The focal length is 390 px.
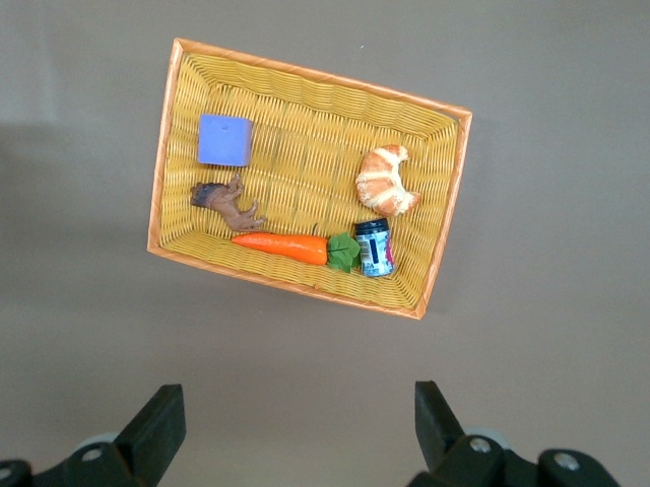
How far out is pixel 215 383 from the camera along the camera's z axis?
618 mm

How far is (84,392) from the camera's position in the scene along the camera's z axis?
62.6 cm

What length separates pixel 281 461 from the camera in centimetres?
63.5

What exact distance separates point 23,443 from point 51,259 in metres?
0.316

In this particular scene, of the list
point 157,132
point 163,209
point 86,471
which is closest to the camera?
point 86,471

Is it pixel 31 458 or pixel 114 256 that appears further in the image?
pixel 31 458

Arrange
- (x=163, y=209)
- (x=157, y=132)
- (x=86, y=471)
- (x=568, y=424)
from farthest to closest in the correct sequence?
(x=568, y=424), (x=157, y=132), (x=163, y=209), (x=86, y=471)

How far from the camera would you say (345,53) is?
547 millimetres

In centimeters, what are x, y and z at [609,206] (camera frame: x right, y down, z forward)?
(41.0, -5.6, 56.5)

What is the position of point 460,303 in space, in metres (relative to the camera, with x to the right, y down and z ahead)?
(0.201, 0.089, 0.592)

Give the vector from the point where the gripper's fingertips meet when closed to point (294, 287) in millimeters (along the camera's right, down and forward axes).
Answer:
(-35, -2, 374)

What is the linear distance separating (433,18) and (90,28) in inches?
18.95

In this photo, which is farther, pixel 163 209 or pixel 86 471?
pixel 163 209

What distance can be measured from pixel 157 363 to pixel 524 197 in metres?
0.612

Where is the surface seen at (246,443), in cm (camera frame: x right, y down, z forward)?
(-13.1, 32.2, 63.2)

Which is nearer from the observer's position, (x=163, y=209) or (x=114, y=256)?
(x=163, y=209)

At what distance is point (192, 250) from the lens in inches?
21.48

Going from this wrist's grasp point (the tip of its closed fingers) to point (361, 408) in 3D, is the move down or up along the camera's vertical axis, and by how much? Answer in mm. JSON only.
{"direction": "down", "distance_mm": 199}

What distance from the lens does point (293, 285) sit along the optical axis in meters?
0.538

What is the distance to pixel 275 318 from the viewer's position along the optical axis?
60.2 cm

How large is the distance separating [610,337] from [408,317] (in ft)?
1.067

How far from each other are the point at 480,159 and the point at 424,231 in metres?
0.134

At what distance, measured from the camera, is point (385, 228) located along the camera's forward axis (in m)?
0.546

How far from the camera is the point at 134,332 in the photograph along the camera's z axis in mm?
611

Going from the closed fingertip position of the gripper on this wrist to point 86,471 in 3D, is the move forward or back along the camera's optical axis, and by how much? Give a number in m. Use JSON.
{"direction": "back", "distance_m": 0.068}

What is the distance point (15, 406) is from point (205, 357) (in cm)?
32.6

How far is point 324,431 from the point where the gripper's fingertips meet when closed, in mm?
521
